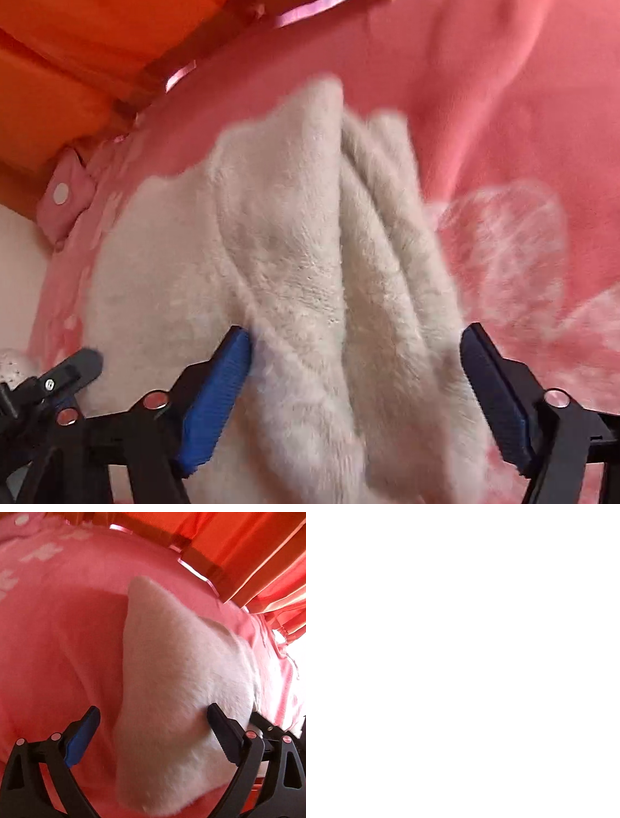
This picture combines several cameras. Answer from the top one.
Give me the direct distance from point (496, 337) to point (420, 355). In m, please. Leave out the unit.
0.049

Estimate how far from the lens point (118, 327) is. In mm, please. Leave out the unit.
181

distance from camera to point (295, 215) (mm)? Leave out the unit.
146

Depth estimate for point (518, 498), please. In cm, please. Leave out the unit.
9.7

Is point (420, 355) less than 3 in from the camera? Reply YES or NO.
NO

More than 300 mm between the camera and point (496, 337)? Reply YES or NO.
NO

